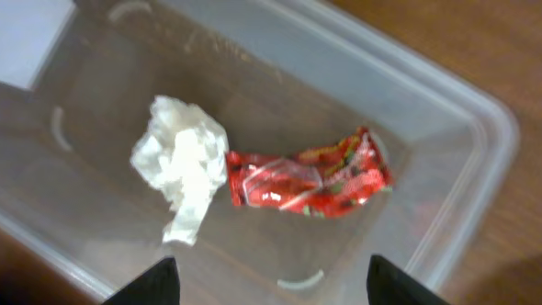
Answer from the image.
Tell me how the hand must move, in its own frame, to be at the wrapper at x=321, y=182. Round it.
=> Measured from the fingertips in the gripper's own frame, the wrapper at x=321, y=182 lies 3 cm to the right, 3 cm down and 11 cm forward.
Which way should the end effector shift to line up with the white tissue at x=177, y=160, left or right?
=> The white tissue at x=177, y=160 is positioned to the gripper's left.
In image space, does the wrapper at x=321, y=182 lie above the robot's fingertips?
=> Yes.
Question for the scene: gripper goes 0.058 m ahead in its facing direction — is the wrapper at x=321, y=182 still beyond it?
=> yes
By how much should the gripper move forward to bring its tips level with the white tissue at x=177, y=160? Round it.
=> The white tissue at x=177, y=160 lies ahead of the gripper tips, along the gripper axis, by 12 cm.
